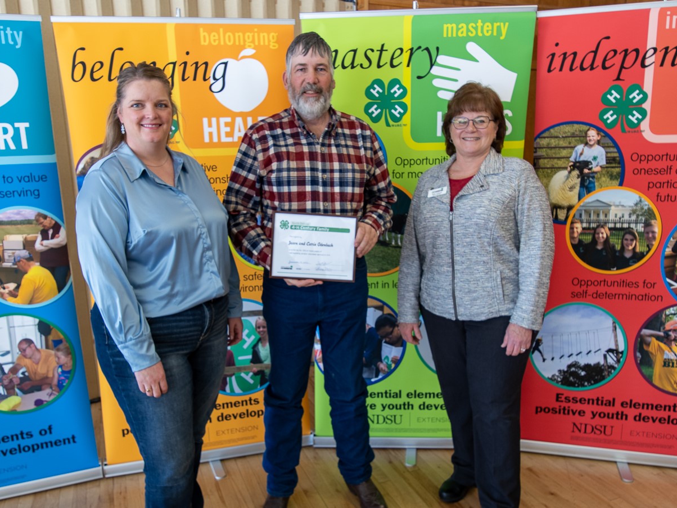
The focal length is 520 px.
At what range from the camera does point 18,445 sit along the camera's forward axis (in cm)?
243

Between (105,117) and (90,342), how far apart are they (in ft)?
5.64

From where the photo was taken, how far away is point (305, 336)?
207cm

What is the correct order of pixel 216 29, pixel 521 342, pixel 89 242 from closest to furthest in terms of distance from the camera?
pixel 89 242 < pixel 521 342 < pixel 216 29

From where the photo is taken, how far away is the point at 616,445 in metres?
2.69

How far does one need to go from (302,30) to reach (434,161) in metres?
0.89

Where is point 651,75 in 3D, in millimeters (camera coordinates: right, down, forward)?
(1421, -811, 2389)

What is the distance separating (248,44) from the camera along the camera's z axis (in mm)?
2437

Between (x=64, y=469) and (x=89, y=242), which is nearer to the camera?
(x=89, y=242)

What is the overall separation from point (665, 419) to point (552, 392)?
1.77 feet

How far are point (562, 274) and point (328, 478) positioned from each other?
1.55 meters

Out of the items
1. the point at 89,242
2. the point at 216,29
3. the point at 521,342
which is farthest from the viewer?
the point at 216,29

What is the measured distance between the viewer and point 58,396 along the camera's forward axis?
248 centimetres

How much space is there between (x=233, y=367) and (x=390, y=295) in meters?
0.91

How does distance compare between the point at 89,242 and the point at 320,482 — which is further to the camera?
the point at 320,482

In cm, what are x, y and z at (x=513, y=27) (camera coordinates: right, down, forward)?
(80, -104, 240)

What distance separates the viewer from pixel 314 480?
8.32ft

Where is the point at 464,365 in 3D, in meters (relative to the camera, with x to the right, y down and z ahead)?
(0.51, 0.45, 2.11)

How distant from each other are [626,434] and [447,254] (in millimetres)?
1553

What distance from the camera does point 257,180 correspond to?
200 cm

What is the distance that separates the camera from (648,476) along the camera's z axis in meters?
2.59

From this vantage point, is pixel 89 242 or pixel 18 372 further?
pixel 18 372

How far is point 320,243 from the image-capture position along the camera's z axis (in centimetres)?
189
